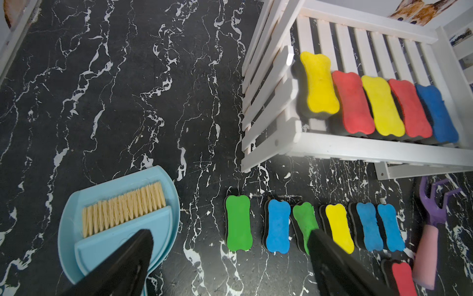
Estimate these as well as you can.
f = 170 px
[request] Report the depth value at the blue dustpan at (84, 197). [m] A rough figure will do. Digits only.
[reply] 0.23
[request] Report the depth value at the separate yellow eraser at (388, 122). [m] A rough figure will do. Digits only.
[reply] 0.17
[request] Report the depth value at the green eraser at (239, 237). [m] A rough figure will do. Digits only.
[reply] 0.24
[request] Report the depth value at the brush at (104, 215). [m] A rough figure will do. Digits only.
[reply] 0.23
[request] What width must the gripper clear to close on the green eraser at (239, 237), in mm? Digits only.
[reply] 35
